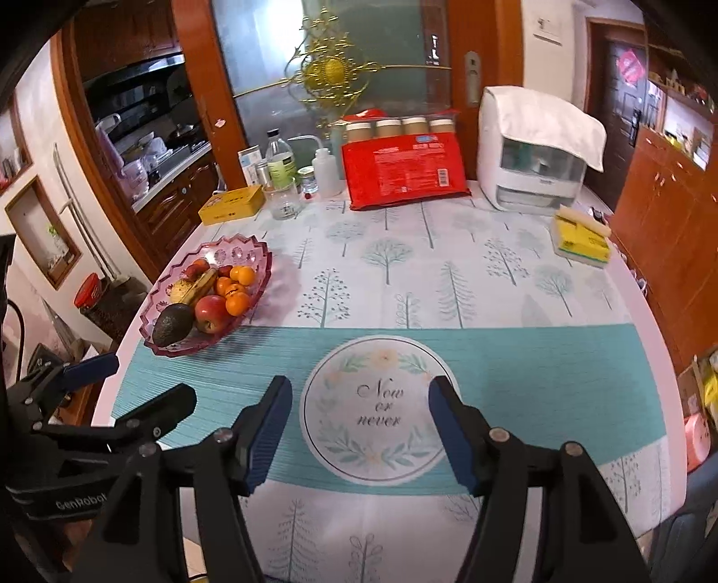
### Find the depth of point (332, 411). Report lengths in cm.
33.2 cm, roughly.

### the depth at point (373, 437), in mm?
Approximately 306 mm.

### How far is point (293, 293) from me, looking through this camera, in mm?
Depth: 469 mm.

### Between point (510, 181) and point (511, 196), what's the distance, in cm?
approx 5.5 cm

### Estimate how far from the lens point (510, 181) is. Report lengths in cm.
The depth is 48.6 cm.

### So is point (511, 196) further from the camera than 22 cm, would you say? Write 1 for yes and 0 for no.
1

